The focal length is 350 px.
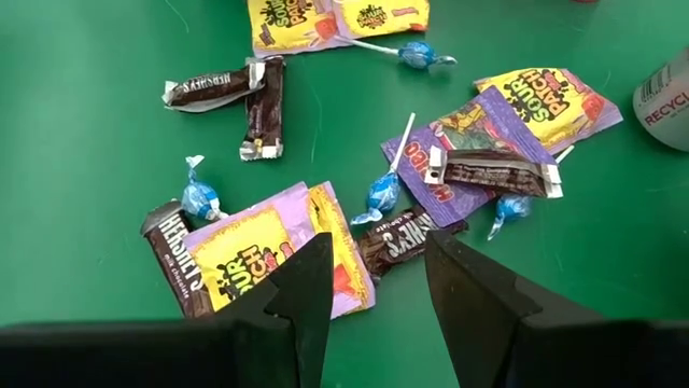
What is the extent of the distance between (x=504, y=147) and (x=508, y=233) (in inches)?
2.26

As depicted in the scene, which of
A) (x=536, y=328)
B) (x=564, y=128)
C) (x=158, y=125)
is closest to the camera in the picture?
(x=536, y=328)

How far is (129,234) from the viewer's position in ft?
0.75

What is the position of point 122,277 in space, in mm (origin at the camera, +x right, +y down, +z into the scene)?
(-138, 54, 219)

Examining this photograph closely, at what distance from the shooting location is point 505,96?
247mm

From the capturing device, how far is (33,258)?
225 mm

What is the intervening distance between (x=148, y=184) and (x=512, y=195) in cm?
24.0

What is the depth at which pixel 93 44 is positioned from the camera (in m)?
0.29

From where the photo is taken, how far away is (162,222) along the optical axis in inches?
8.74

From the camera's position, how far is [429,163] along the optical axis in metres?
0.23

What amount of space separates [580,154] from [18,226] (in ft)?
1.26

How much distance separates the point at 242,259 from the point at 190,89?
0.13 metres

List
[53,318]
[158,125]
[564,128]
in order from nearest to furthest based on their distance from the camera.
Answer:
[53,318]
[564,128]
[158,125]

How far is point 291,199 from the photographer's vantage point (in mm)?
213

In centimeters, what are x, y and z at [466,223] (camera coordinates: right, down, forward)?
(7.6, 2.0, 21.6)

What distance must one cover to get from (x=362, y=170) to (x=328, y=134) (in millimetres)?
37

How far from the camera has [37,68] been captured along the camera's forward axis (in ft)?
0.93

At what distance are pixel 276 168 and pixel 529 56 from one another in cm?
21.5

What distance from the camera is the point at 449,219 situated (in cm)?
21.5

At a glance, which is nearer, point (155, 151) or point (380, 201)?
point (380, 201)

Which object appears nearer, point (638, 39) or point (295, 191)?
point (295, 191)

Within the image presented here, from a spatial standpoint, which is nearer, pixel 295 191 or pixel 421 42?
pixel 295 191

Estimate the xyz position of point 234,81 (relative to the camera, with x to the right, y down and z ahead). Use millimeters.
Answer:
(-76, -77, 246)
